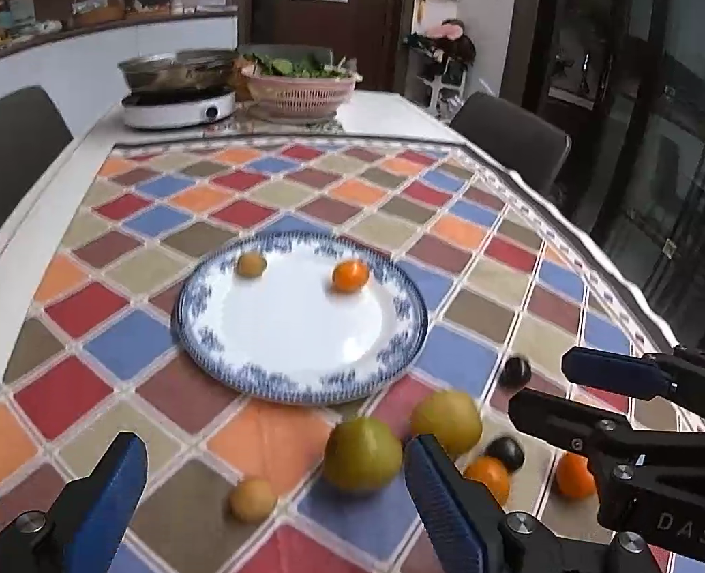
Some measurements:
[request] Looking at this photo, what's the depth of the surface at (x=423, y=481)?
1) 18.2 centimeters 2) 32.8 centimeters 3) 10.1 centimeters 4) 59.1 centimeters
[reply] 3)
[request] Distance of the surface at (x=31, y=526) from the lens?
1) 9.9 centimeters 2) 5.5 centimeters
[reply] 2)
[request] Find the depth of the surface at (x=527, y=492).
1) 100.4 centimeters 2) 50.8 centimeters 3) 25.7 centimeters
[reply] 3)
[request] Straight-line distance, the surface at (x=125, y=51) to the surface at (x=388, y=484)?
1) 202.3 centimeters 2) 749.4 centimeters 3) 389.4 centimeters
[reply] 1)
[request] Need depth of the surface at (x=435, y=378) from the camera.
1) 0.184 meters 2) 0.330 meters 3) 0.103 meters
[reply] 2)
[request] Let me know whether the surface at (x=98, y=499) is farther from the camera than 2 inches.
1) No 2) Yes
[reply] 2)
